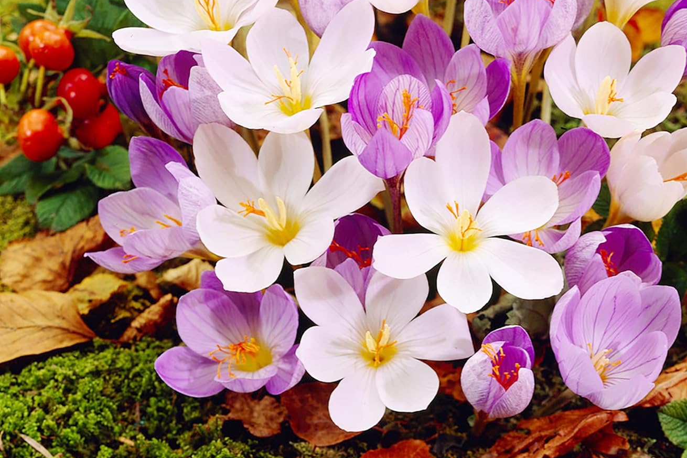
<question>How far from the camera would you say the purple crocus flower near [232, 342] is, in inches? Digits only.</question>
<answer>18.8</answer>
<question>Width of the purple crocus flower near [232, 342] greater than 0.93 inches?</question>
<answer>Yes</answer>
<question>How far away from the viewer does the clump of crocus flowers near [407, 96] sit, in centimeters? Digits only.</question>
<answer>43.6</answer>
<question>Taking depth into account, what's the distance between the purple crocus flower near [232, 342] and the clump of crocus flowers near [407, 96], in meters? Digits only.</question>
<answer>0.120</answer>
